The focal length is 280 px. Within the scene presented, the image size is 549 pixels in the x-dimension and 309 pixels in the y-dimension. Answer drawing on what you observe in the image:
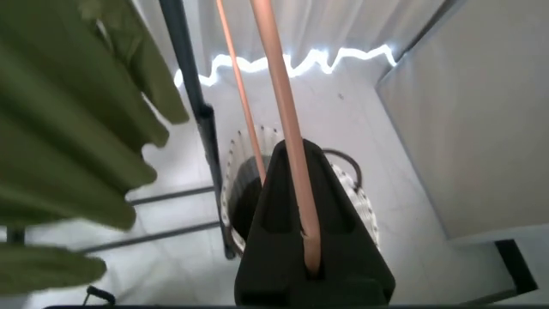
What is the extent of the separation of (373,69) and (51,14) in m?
1.513

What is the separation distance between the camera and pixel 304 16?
1154 mm

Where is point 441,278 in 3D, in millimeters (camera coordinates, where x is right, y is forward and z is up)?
(704, 1130, -522)

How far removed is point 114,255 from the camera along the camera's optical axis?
998 mm

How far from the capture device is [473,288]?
1.132 m

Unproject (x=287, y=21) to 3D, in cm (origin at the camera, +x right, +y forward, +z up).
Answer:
(6.9, 118.5, 56.0)

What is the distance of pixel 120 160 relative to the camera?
1.788 feet

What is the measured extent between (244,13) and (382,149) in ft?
2.868

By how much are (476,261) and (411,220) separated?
0.323 m

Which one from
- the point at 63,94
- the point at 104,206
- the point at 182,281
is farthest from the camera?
the point at 182,281

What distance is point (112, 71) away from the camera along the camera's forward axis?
436 millimetres

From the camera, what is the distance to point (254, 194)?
1.077 m

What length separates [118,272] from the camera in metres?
0.981

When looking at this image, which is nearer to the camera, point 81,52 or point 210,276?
point 81,52

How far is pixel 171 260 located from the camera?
1.017m

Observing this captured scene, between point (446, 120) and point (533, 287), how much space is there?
758mm

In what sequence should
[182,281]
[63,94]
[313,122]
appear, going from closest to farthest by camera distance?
1. [63,94]
2. [182,281]
3. [313,122]

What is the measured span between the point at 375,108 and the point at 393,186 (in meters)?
0.425

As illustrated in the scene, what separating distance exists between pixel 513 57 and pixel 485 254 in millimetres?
833

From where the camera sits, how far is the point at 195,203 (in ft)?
3.635

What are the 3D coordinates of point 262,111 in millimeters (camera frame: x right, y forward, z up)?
(-41, 1313, 196)

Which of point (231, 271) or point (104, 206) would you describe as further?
point (231, 271)

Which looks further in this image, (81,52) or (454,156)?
(454,156)
